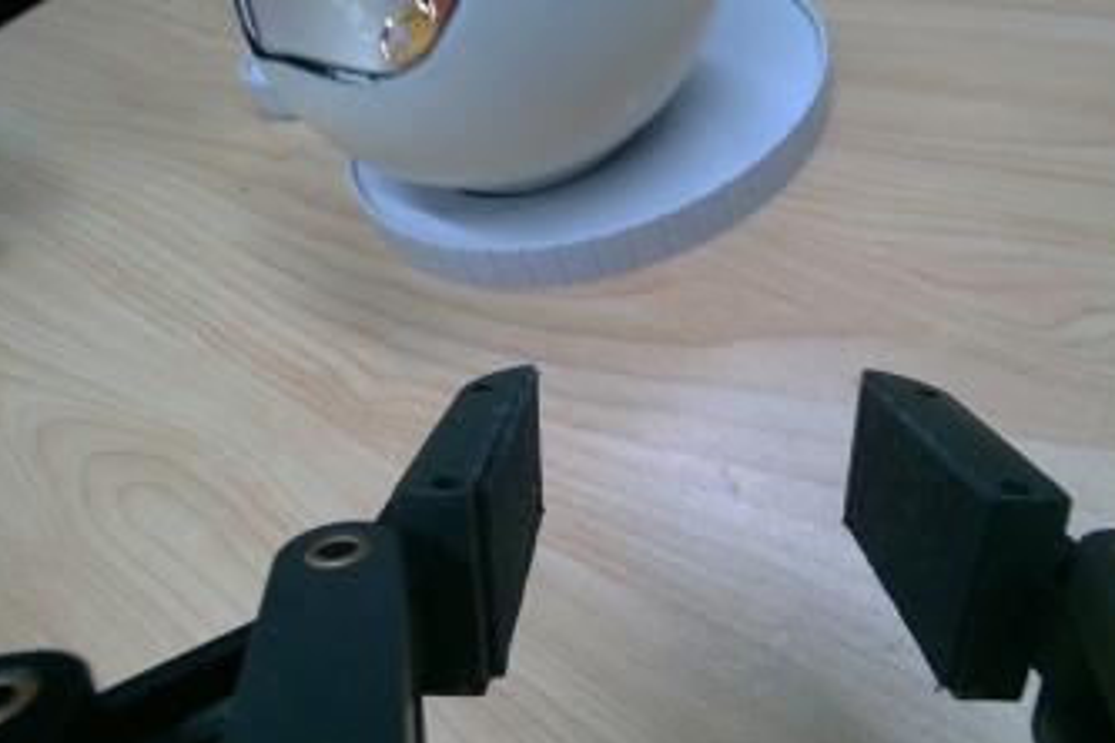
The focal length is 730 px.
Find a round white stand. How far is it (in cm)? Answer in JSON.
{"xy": [667, 202], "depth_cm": 20.2}
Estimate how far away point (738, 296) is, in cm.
19.6
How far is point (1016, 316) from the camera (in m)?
0.174
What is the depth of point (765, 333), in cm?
18.7
